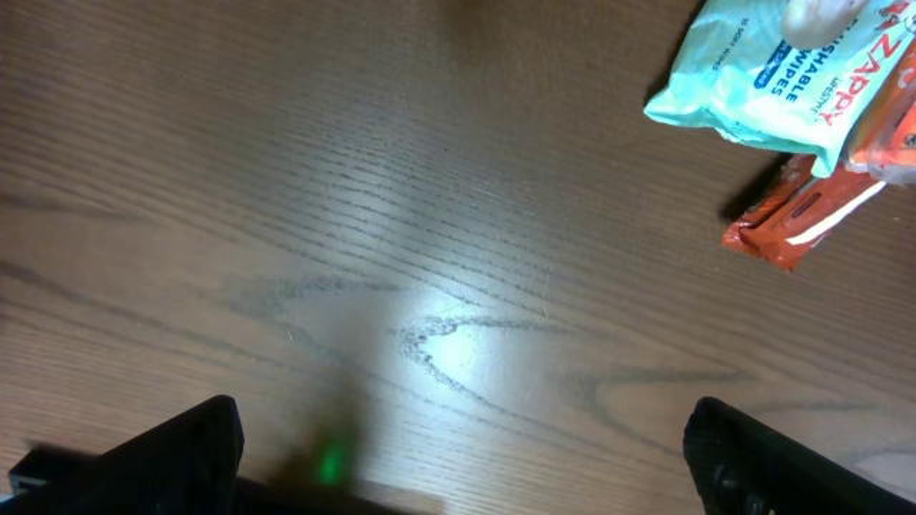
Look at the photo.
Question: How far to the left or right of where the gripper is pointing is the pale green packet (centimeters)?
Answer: 12.7 cm right to line up with the pale green packet.

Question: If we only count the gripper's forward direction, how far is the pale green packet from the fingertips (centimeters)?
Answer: 12.4 cm forward.

